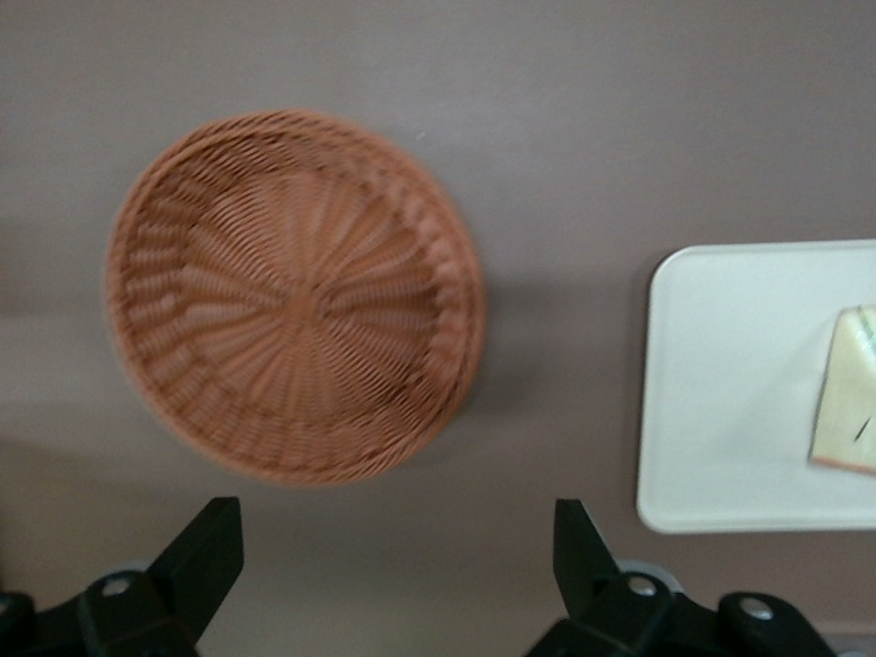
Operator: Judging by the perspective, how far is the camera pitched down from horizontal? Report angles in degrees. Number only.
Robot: 75
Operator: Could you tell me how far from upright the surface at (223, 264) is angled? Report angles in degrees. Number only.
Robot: 89
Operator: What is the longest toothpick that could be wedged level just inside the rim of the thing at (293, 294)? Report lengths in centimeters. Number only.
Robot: 27.7
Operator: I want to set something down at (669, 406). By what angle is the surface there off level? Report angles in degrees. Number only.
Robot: 1
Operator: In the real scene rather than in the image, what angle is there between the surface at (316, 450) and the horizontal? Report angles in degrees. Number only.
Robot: 48
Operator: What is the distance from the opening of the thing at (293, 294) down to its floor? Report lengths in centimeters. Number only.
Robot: 4.2
